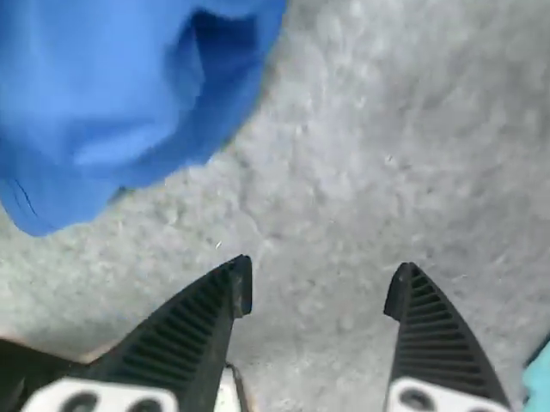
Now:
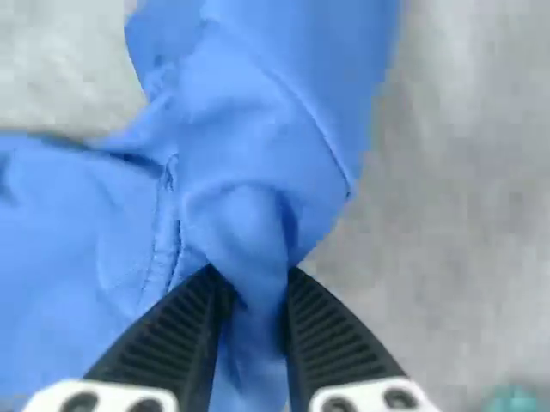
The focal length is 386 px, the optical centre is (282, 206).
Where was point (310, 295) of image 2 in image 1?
on the gripper
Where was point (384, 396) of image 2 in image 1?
on the gripper
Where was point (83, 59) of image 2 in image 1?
out of view
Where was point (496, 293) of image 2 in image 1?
out of view
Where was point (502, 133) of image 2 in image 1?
out of view
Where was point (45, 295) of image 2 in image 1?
[117, 180]
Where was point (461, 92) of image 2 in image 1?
out of view
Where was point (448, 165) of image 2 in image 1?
out of view
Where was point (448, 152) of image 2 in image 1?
out of view
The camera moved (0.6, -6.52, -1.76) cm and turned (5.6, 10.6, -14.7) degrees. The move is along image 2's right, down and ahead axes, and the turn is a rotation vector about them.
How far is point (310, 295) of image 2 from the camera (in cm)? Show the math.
Same point in image 1: it moves with the camera, so can't triangulate
Depth ≈ 11.4 cm
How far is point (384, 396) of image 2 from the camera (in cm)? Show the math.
Same point in image 1: it moves with the camera, so can't triangulate
Depth ≈ 7.5 cm
